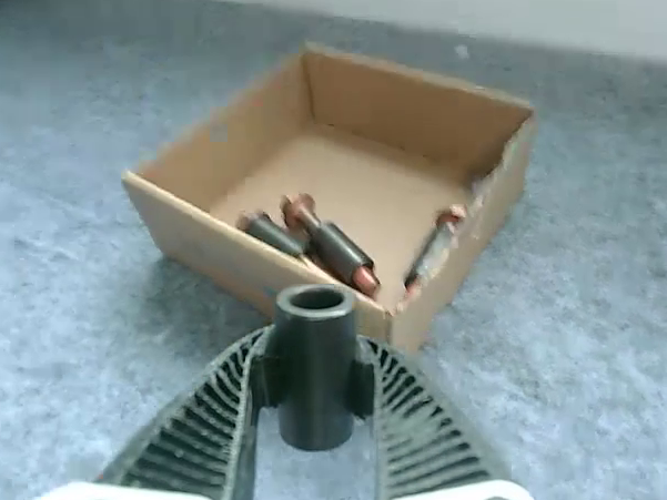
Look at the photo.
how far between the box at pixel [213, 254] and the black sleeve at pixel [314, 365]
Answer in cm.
approx. 13.7 centimeters

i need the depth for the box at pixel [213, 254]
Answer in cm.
approx. 23.3 centimeters

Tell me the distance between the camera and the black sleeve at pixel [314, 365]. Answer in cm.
approx. 10.8 centimeters

